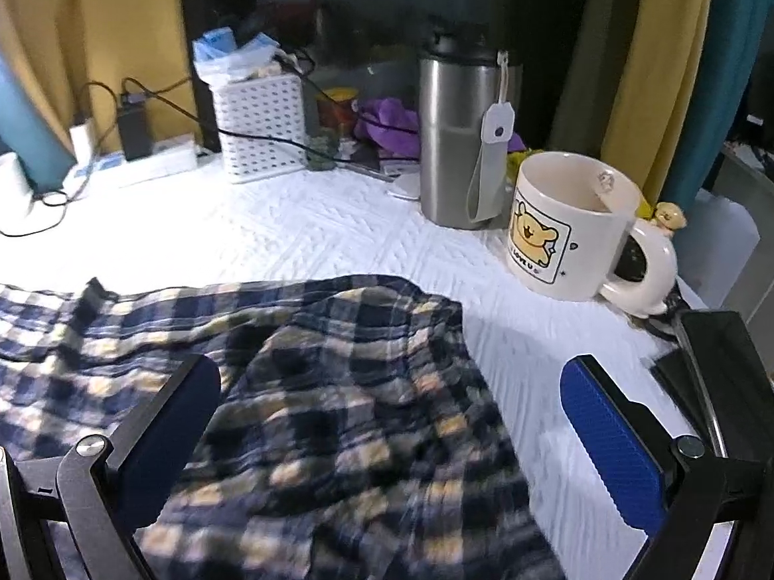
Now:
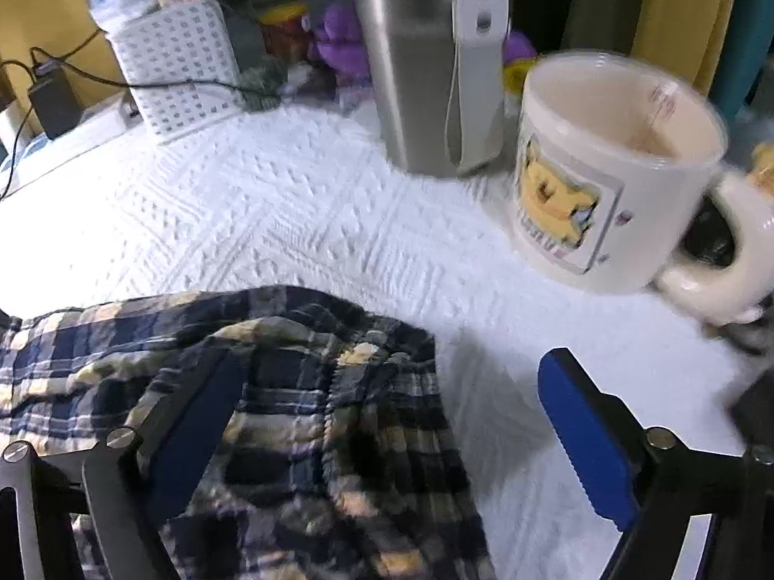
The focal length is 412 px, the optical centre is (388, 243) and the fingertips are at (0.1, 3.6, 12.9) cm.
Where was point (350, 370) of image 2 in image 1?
[422, 315]
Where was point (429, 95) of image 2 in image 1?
[459, 173]
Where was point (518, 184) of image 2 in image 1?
[511, 229]
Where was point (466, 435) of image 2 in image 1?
[483, 367]
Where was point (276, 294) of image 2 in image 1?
[369, 279]
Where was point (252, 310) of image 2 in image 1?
[355, 285]
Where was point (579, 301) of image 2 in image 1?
[551, 303]
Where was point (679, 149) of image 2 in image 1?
[615, 210]
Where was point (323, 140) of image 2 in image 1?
[373, 197]
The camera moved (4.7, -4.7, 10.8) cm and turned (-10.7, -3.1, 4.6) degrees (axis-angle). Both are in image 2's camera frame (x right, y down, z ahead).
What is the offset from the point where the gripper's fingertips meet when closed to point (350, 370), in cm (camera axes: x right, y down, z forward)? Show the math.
Same point in image 1: (422, 315)
Lens distortion: small
Corrected for the turn = (422, 315) rotated by (10.7, 3.1, -4.6) degrees = (447, 234)
Shift in y = 234 - 370 = -136 px
Pixels from centre = 234 - 243 = -9 px
Depth = (focal length × move down - pixels from centre × move ahead) / shift = (412 × (-4.7) - (-9) × 10.8) / (-136) = (-1936.4 - (-97.2)) / (-136) = -1839.2 / (-136) = 13.5 cm
Right of the camera = (x - centre x) × depth / focal length = (350 - 388) × 13.5 / 412 = -1.2 cm
Down from the camera = (y - centre y) × depth / focal length = (370 - 243) × 13.5 / 412 = 4.2 cm
Offset = (right, down, depth) - fingertips = (-1.2, 4.2, 13.5) - (0.1, 3.6, 12.9) = (-1.3, 0.6, 0.6) cm
Would closing now pinch that exact spot? yes
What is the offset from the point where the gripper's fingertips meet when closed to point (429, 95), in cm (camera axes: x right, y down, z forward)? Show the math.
Same point in image 1: (459, 173)
Lens distortion: small
Corrected for the turn = (459, 173) rotated by (10.7, 3.1, -4.6) degrees = (477, 82)
Shift in x = 477 - 429 = 48 px
Pixels from centre = 477 - 388 = 89 px
Depth = (focal length × move right - pixels from centre × move ahead) / shift = (412 × 4.7 - 89 × 10.8) / 48 = (1936.4 - 961.2) / 48 = 975.2 / 48 = 20.3 cm
Right of the camera ≈ 2.1 cm
Down from the camera ≈ -7.8 cm
Offset = (right, down, depth) - fingertips = (2.1, -7.8, 20.3) - (0.1, 3.6, 12.9) = (2.0, -11.4, 7.4) cm
Would closing now pinch that exact spot? no
